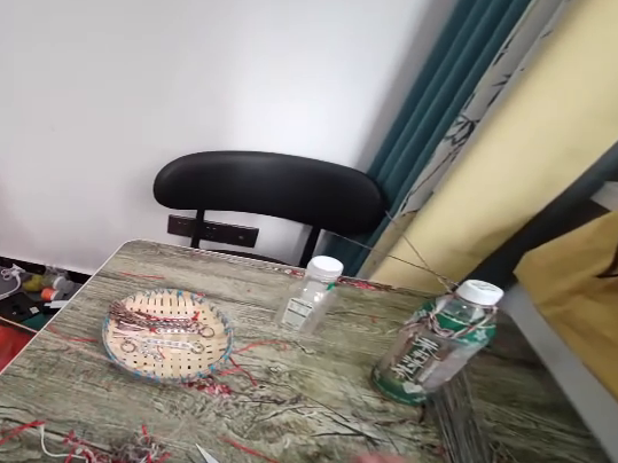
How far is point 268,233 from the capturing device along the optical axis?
1.06 metres

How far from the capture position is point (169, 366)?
1.493 ft

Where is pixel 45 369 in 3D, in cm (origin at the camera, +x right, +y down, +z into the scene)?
(-32.8, 24.6, 39.1)

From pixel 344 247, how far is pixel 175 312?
511 mm

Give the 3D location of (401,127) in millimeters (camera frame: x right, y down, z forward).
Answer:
(153, -252, 771)

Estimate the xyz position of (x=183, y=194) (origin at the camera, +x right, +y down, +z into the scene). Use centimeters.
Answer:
(-27.5, -11.5, 80.1)

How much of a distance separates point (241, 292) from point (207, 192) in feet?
1.11

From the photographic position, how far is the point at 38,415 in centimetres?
34.1

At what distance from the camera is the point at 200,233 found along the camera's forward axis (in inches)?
40.66

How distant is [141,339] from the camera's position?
0.48m

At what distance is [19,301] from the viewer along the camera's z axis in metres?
1.01

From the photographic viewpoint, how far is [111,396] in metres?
0.39

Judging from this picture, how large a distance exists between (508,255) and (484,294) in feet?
1.09

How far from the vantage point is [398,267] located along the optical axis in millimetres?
777

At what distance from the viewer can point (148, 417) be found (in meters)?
0.39

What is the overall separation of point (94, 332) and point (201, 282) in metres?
0.22

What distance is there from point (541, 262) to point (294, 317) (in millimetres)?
317

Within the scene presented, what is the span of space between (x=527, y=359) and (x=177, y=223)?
78.8cm
